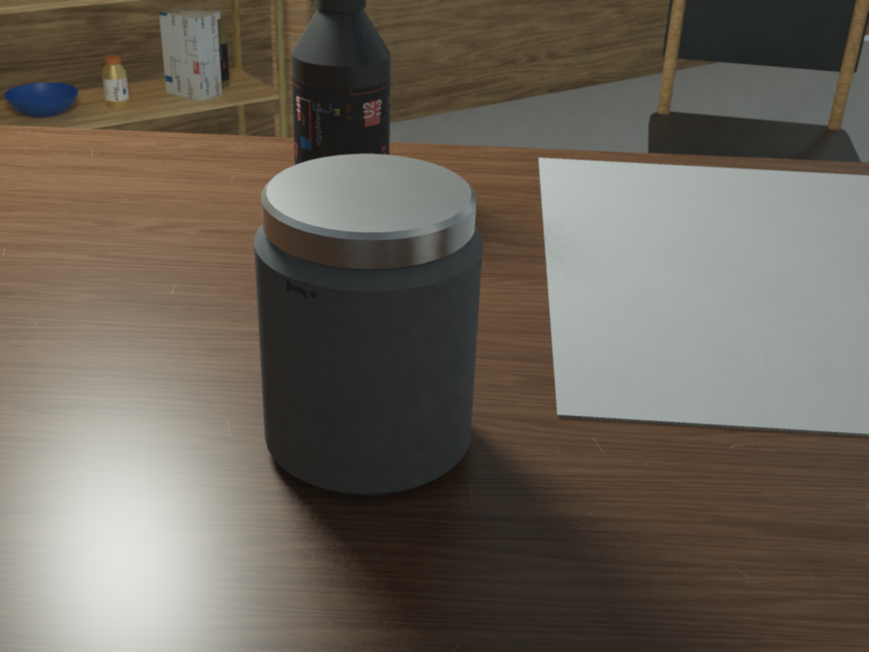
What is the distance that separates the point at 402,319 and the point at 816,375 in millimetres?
237

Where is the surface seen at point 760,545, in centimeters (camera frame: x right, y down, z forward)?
(12.4, 8.3, 40.0)

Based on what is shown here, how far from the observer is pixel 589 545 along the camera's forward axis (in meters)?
0.397

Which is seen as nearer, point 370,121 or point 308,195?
point 308,195

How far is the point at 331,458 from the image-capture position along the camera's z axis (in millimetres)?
403

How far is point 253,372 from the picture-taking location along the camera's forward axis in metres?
0.495

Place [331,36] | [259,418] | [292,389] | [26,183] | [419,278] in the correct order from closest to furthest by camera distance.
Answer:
[419,278]
[292,389]
[259,418]
[331,36]
[26,183]

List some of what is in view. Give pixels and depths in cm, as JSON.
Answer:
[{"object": "jar", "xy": [368, 321], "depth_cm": 37.2}]

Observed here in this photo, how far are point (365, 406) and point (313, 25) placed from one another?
12.29 inches

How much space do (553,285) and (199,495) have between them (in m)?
0.246

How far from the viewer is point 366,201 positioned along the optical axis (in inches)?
15.11

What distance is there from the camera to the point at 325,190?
0.392 m

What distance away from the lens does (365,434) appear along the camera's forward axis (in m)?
0.395

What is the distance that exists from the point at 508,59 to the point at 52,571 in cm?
369.6

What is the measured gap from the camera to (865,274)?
0.605 metres

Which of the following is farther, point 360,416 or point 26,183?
point 26,183

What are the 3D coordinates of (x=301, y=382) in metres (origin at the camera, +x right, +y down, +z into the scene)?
(-0.049, 0.021, 0.392)

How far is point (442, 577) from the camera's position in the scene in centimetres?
37.9
